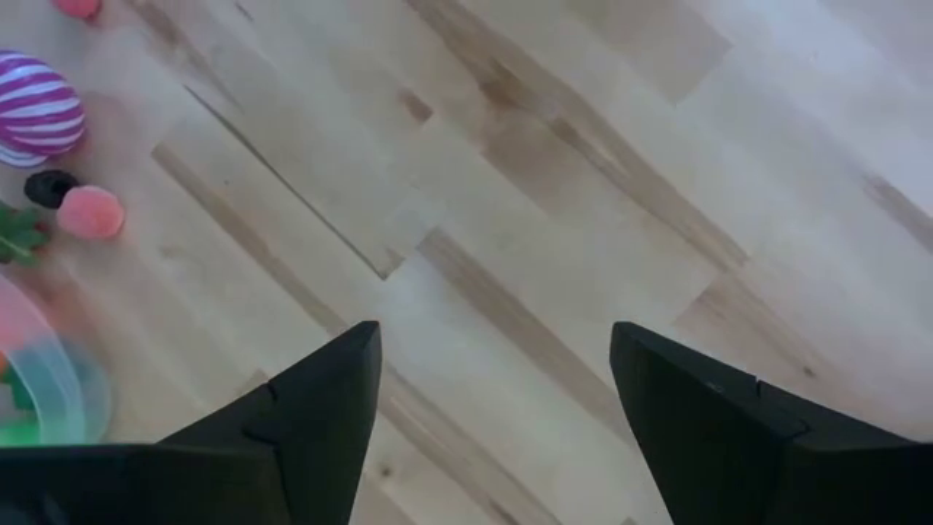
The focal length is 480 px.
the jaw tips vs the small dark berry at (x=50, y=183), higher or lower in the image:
Lower.
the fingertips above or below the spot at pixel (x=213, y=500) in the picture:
Above.
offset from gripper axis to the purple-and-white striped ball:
Left by 0.233 m / up by 0.047 m.
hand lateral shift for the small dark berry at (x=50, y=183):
Left by 0.245 m.
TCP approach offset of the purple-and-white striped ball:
0.162 m.
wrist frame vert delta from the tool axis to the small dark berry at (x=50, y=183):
Up by 0.004 m.
